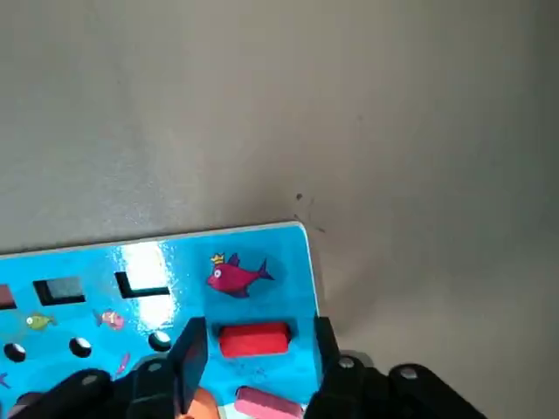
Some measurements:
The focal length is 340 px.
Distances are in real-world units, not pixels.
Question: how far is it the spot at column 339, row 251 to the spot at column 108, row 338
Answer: 128 mm

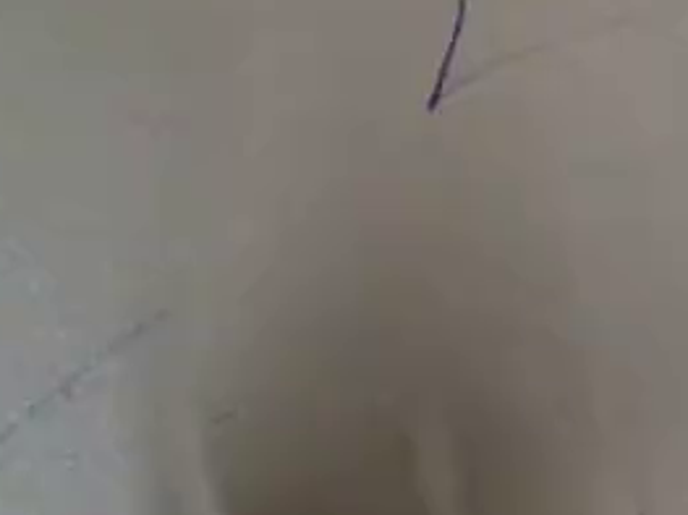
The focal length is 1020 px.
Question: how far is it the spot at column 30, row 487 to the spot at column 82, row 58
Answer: 63 mm

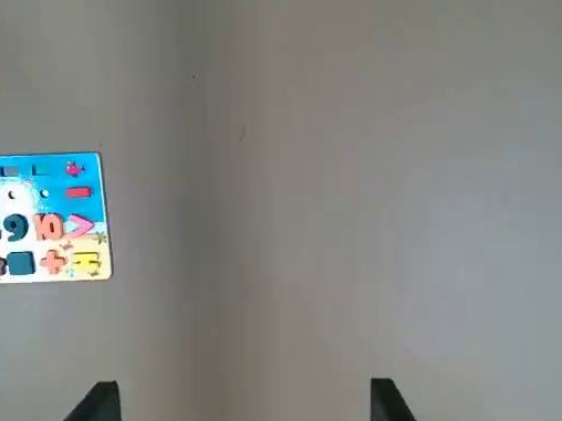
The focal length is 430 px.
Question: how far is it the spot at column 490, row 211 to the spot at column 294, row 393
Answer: 390 mm

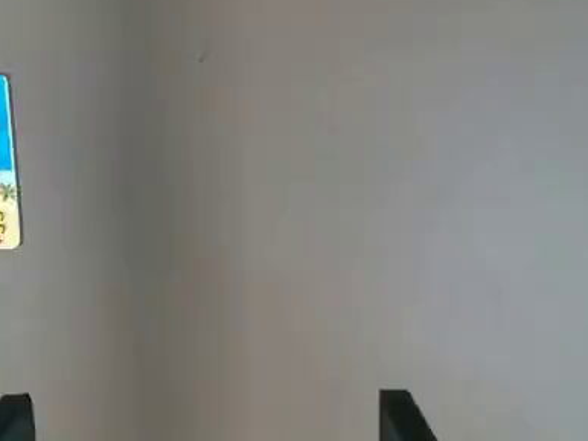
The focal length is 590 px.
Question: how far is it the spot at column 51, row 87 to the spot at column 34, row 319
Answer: 247 mm

